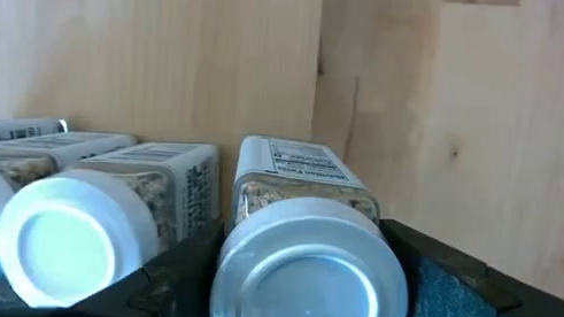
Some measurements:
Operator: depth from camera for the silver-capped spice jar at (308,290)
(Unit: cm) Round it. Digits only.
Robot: 8
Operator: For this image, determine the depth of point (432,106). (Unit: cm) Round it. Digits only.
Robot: 23
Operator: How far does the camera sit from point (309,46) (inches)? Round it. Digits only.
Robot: 8
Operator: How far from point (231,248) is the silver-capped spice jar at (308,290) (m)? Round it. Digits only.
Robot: 0.02
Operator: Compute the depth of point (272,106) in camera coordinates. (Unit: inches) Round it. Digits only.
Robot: 8
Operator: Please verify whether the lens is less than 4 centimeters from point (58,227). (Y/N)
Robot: N
